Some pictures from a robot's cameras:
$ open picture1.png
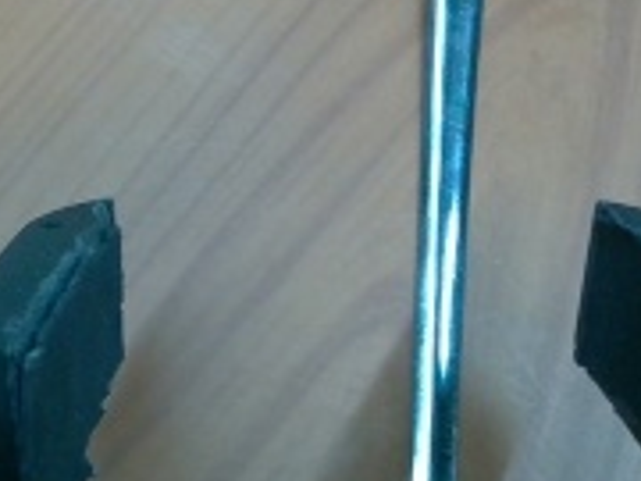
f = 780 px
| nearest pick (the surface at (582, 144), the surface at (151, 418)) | surface at (151, 418) |
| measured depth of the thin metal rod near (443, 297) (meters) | 0.128 |
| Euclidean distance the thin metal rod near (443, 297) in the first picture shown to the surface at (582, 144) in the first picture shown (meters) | 0.043 |
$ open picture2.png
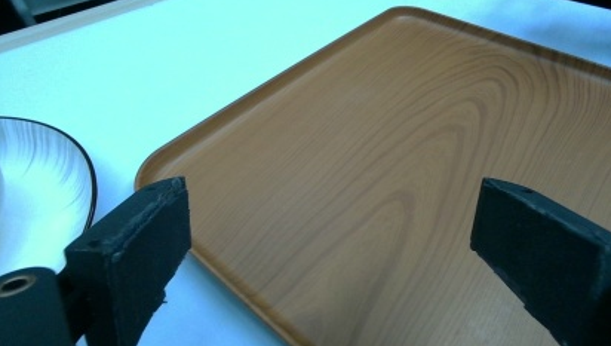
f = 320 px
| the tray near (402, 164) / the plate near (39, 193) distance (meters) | 0.233 |
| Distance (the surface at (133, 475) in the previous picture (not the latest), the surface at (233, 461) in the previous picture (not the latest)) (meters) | 0.014 |
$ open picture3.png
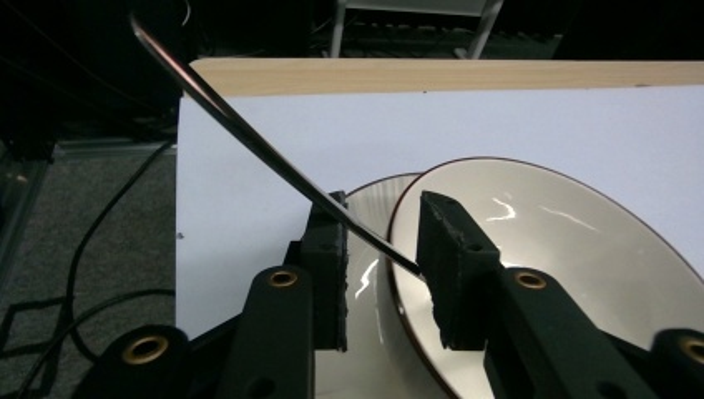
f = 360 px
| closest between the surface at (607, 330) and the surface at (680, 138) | surface at (607, 330) |
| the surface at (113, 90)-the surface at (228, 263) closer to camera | surface at (228, 263) |
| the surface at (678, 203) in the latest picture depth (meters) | 0.281 |
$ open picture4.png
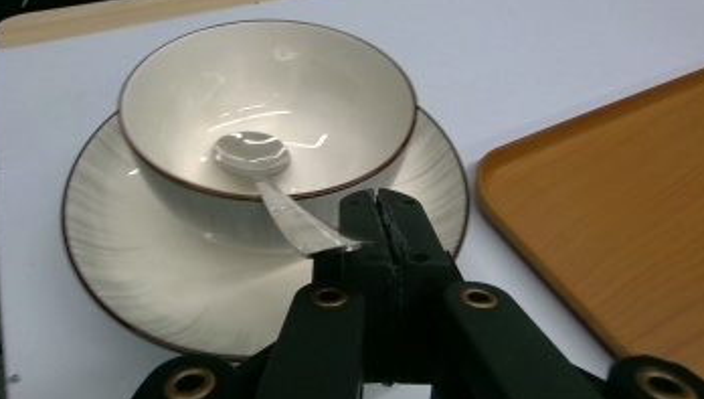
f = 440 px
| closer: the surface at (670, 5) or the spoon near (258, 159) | spoon near (258, 159) |
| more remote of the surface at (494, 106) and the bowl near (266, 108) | surface at (494, 106) |
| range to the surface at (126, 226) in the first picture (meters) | 0.126 |
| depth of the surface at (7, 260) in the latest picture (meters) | 0.197 |
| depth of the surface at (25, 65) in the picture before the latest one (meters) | 0.936 |
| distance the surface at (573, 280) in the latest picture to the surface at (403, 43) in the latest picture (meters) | 0.225 |
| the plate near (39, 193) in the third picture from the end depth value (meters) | 0.191 |
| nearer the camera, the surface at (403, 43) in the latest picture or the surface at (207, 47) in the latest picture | surface at (207, 47) in the latest picture |
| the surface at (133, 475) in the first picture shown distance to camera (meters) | 0.110 |
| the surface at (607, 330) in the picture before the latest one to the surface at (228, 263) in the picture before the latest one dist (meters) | 0.173 |
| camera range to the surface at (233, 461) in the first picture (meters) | 0.113 |
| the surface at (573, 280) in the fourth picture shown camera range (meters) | 0.214 |
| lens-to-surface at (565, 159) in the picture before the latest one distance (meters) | 0.296 |
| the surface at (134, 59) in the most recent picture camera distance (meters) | 0.308 |
